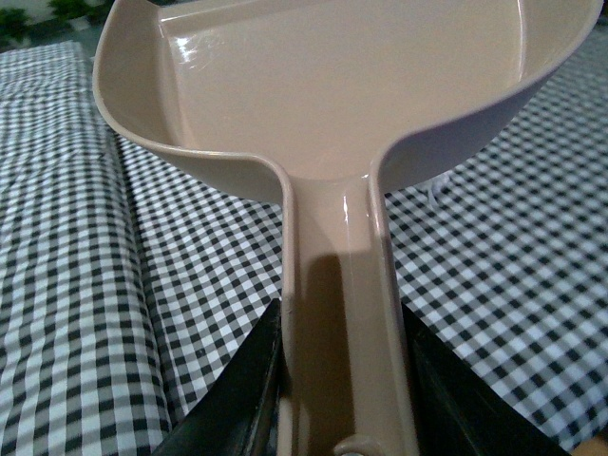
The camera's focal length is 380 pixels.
Q1. Depth reading at the point at (477, 357), in inches? Reply in plain English.
A1. The camera is separated from the point at (477, 357) by 13.8 in.

Q2. Report the depth value at the point at (537, 275). In inches, please. Reply in plain English.
A2. Seen from the camera, the point at (537, 275) lies at a depth of 15.8 in.

Q3. Next, the distance between the point at (497, 30) and the point at (298, 63). In inches, please. Reply in plain English.
A3. A straight line from the point at (497, 30) to the point at (298, 63) would be 3.8 in long.

Q4. how far away is the point at (230, 395) from the camera in this shot
In inches, please. Reply in plain English.
A4. The point at (230, 395) is at a depth of 2.7 in.

